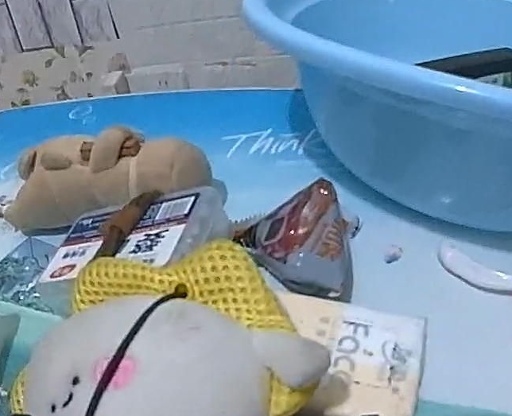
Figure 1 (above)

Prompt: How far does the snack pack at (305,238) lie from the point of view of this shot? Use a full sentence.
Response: From where the picture was taken, the snack pack at (305,238) is about 19.7 centimeters away.

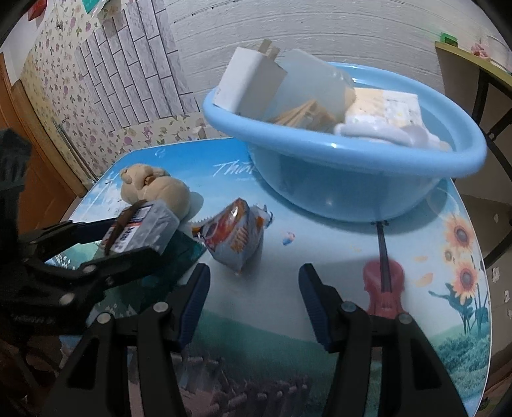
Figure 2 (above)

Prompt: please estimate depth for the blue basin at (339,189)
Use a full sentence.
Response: Along the camera's viewing axis, the blue basin at (339,189) is 11.3 centimeters out.

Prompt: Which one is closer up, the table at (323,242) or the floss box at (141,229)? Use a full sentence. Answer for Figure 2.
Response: Between the table at (323,242) and the floss box at (141,229), the lens is nearest to the floss box.

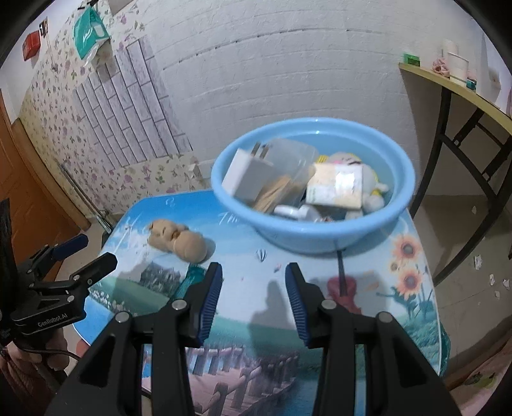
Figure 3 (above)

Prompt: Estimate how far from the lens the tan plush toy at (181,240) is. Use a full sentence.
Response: From the lens, the tan plush toy at (181,240) is about 23.8 centimeters away.

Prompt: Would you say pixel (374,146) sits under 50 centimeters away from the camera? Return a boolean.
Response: true

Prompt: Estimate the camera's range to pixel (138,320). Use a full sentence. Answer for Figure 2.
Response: The depth of pixel (138,320) is 6.2 centimeters.

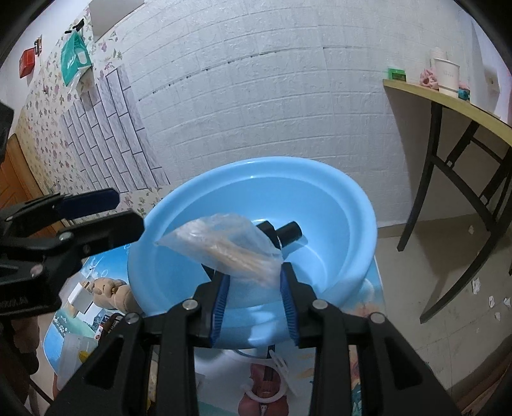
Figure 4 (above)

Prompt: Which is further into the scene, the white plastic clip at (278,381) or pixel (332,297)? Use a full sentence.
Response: Of the white plastic clip at (278,381) and pixel (332,297), the one farther from the camera is the white plastic clip at (278,381).

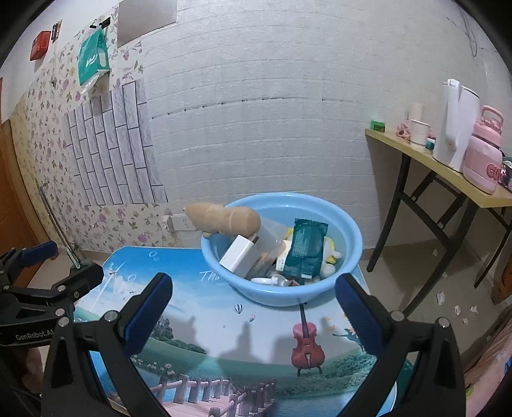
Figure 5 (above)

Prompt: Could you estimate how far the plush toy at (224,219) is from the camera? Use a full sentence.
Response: The z-distance from the camera to the plush toy at (224,219) is 26.1 centimeters.

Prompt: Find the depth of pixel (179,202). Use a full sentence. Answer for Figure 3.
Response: The camera's distance to pixel (179,202) comes out to 38.0 centimeters.

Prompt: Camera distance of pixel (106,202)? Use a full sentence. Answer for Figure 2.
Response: From the lens, pixel (106,202) is about 25.2 centimeters away.

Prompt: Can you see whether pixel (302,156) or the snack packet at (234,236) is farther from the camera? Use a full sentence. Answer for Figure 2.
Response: Given pixel (302,156) and the snack packet at (234,236), the farther one from the lens is the snack packet at (234,236).

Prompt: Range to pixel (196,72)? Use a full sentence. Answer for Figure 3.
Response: Pixel (196,72) sits 54.6 centimeters from the camera.

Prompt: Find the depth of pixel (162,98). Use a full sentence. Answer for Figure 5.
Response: Pixel (162,98) is at a depth of 60.6 centimeters.

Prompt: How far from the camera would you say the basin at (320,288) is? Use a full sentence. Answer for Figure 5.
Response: The basin at (320,288) appears at a camera distance of 19.9 centimeters.

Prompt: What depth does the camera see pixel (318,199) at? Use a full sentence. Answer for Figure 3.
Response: The distance from the camera to pixel (318,199) is 20.1 centimeters.

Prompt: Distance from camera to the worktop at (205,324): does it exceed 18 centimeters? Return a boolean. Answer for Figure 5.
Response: true

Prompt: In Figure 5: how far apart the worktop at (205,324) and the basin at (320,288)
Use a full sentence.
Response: Measured point to point, the worktop at (205,324) and the basin at (320,288) are 17.9 centimeters apart.

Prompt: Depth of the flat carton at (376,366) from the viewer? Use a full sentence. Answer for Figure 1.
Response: The camera sees the flat carton at (376,366) at a depth of 15.2 centimeters.

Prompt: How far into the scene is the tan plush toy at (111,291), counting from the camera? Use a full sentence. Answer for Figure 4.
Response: Measured from the camera, the tan plush toy at (111,291) is 19.8 centimeters away.

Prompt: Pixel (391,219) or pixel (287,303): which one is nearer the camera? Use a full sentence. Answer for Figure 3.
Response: When pixel (391,219) and pixel (287,303) are compared by distance to the camera, the closer is pixel (391,219).

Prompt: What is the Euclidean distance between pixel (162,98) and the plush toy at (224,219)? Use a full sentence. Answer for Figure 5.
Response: The direct distance between pixel (162,98) and the plush toy at (224,219) works out to 66.1 centimeters.

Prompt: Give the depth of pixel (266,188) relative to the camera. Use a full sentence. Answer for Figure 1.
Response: The range from the camera to pixel (266,188) is 26.7 centimeters.

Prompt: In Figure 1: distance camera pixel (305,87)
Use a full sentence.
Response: Pixel (305,87) appears at a camera distance of 24.3 centimeters.

